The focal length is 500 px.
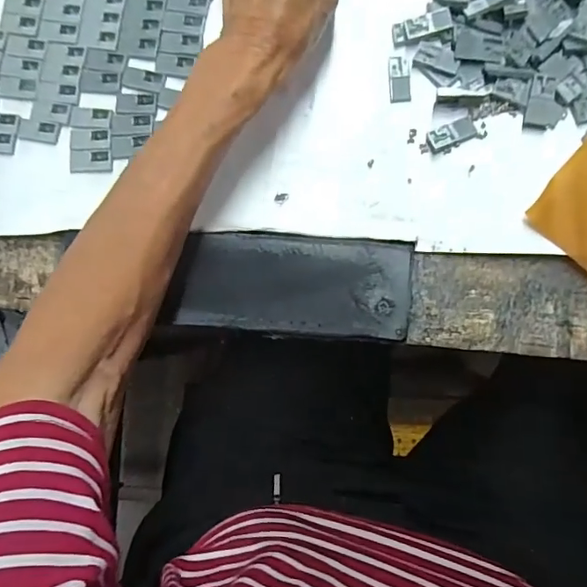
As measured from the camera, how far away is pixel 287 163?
0.320 m

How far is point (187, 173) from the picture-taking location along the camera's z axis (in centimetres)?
25.5

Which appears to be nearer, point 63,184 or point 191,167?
point 191,167

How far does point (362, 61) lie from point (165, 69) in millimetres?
128

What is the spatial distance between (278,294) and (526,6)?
0.227 m

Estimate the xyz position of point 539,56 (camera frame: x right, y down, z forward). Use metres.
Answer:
(0.146, -0.141, 0.298)

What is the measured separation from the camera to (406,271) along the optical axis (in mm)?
297

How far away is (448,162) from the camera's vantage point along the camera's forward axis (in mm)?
308

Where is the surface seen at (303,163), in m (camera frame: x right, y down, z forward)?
(0.006, -0.083, 0.319)

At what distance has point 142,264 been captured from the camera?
0.812ft

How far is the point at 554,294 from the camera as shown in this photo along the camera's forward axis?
30.2cm

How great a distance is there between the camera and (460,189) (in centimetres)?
30.5

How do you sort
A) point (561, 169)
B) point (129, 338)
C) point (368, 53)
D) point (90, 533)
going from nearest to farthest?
point (90, 533), point (129, 338), point (561, 169), point (368, 53)

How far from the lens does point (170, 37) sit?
1.084 feet

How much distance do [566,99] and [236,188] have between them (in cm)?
20.5

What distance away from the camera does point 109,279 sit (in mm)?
243

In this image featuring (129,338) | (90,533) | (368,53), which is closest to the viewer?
(90,533)

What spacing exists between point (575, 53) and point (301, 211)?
18.8cm

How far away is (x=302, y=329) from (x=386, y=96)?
0.157 meters

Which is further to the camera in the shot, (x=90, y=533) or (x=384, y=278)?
(x=384, y=278)

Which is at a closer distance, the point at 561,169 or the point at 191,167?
the point at 191,167

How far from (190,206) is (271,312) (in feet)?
0.261

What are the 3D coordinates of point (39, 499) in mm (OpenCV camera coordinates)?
(-97, 79, 192)
